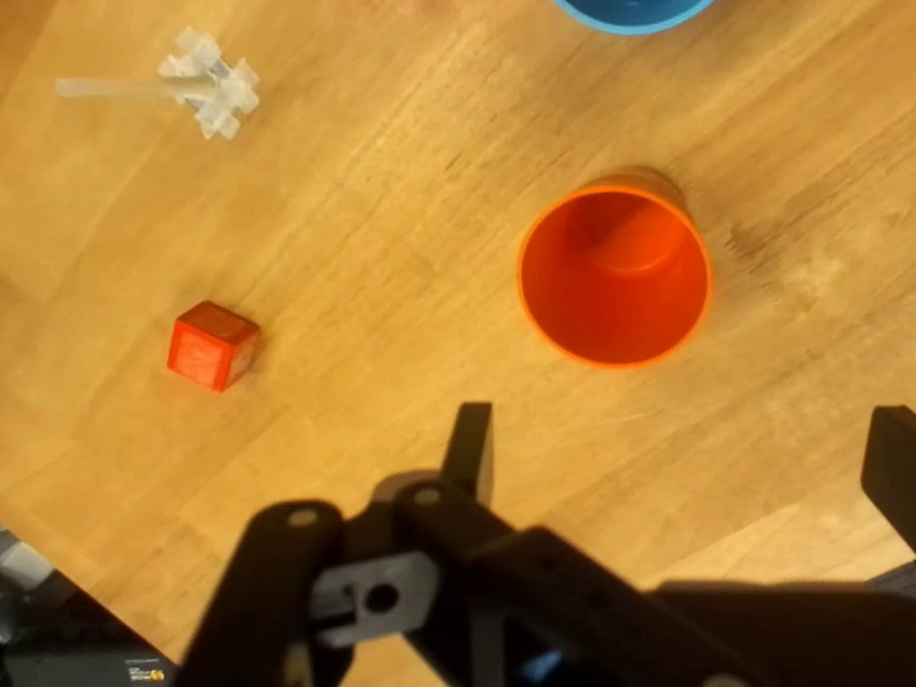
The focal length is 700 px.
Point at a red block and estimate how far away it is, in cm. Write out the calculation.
Pixel: (214, 337)
Opposite edges: (194, 381), (228, 311)
Span in pixels = √((228 - 194)² + (381 - 311)²) = 78 px
Physical span ≈ 4.6 cm
Depth = focal length × physical span / span in pixels = 700 × 4.6 / 78 = 41.3 cm
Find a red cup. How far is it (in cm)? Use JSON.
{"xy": [613, 260], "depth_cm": 35.9}
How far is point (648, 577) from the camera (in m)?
0.451
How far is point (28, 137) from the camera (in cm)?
39.8
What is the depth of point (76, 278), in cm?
43.5
